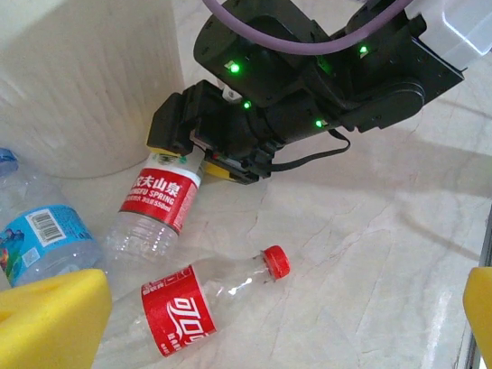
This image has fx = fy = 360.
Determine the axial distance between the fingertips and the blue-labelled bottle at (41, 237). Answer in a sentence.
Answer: The forward distance from the fingertips along the gripper's axis to the blue-labelled bottle at (41, 237) is 16.8 centimeters.
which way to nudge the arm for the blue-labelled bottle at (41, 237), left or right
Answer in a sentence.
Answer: With the gripper as reference, the blue-labelled bottle at (41, 237) sits to the left.
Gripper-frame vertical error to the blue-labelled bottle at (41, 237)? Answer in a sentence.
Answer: For the arm to point straight at the blue-labelled bottle at (41, 237), its up/down shift in the gripper's own frame is 12.2 centimeters down.
